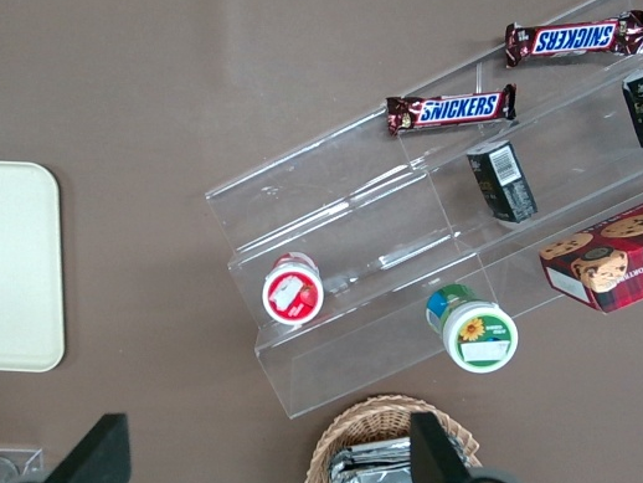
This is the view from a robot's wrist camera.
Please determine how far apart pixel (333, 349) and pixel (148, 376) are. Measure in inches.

Straight line: 9.3 in.

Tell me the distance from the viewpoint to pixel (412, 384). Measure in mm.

Depth: 614 mm.

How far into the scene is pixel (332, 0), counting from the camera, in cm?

Looks like 54.0 cm.

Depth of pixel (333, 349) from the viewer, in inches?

Around 22.3 in.

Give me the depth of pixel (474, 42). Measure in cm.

Looks like 54.9 cm.

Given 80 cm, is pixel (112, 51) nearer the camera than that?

Yes

